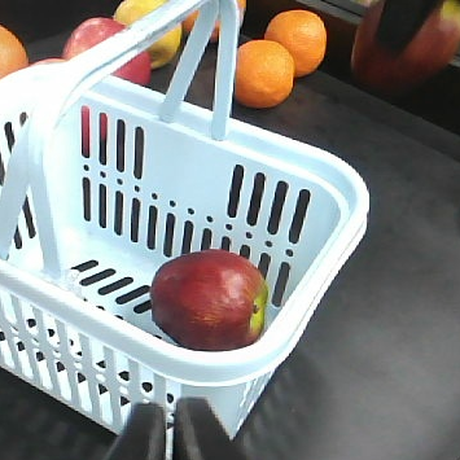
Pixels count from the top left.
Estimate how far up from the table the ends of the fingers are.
approximately 0.275m

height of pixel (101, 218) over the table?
approximately 0.024m

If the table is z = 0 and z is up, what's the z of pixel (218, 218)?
approximately 0.082m

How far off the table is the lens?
approximately 0.382m

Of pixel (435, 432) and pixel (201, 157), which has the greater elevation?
pixel (201, 157)

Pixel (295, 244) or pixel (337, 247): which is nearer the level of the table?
pixel (295, 244)

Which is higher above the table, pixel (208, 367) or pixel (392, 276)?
pixel (208, 367)

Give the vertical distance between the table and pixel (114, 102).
approximately 0.140m

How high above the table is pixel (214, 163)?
approximately 0.124m

